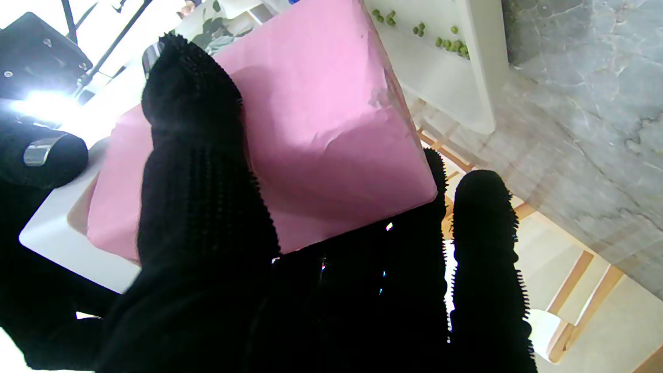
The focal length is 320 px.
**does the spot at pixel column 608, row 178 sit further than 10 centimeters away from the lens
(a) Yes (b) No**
(a) Yes

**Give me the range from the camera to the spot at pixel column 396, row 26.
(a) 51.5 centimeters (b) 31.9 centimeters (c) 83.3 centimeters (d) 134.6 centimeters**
(b) 31.9 centimeters

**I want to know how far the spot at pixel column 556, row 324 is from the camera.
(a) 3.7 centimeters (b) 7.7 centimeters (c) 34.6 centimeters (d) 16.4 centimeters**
(c) 34.6 centimeters

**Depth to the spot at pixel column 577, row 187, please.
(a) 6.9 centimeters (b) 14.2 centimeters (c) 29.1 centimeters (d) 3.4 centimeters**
(c) 29.1 centimeters

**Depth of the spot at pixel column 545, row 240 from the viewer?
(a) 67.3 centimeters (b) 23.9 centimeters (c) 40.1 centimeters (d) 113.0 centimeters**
(c) 40.1 centimeters

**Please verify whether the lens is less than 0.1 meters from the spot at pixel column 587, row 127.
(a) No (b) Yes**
(a) No

